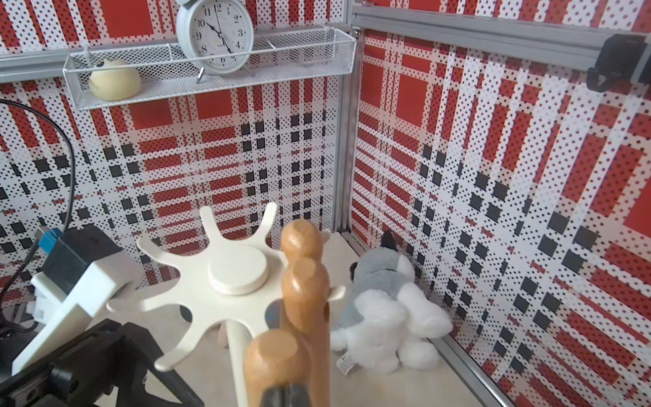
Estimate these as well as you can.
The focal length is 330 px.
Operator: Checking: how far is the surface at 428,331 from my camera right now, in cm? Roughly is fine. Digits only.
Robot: 51
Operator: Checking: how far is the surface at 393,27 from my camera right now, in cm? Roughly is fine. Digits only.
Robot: 56
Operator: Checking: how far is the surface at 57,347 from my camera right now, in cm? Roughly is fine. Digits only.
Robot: 19
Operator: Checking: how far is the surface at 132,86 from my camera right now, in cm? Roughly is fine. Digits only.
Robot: 46
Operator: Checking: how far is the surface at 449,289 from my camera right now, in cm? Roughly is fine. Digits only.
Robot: 64
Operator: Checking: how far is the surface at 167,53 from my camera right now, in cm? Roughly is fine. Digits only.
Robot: 52
